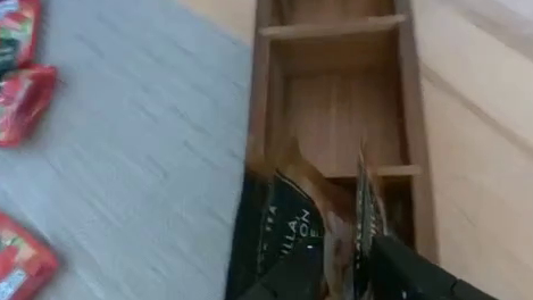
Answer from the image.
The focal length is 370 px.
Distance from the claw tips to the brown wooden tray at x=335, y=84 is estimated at 12.8 cm.
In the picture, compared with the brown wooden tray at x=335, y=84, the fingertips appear lower.
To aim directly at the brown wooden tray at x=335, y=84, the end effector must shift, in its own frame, up.
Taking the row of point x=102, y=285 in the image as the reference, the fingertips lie above it.
